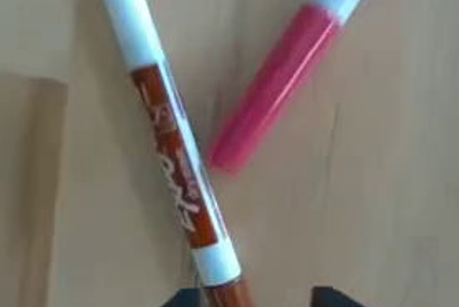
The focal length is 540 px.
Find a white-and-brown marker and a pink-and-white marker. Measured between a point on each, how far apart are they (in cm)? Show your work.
White-and-brown marker: pixel (174, 166), depth ≈ 13.7 cm
Pink-and-white marker: pixel (292, 58), depth ≈ 13.3 cm
Offset in the image plane ≈ 3.9 cm
Depth offset = 13.7 - 13.3 = 0.4 cm
Distance = sqrt(offset in the image plane^2 + depth offset^2) = sqrt(3.9^2 + 0.4^2) = 3.9 cm
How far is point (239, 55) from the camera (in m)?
0.139
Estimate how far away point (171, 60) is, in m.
0.139
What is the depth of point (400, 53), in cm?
14.1
